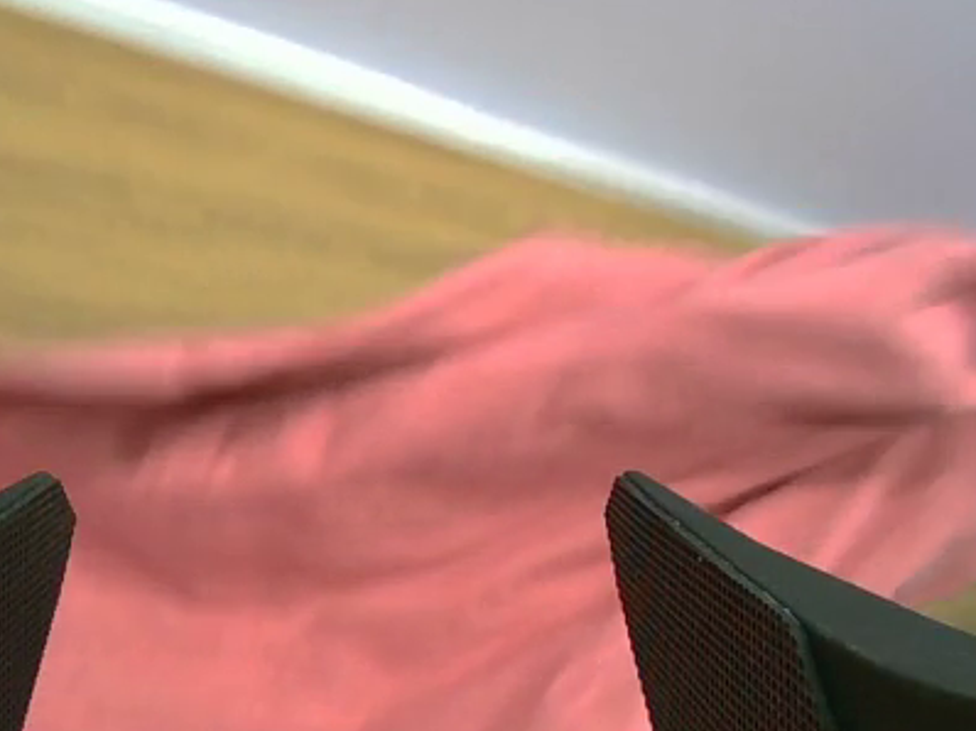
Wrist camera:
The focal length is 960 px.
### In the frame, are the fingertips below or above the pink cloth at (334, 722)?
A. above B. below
A

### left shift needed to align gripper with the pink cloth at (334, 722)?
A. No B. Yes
B

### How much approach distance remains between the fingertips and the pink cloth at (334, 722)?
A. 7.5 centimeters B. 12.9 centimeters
A

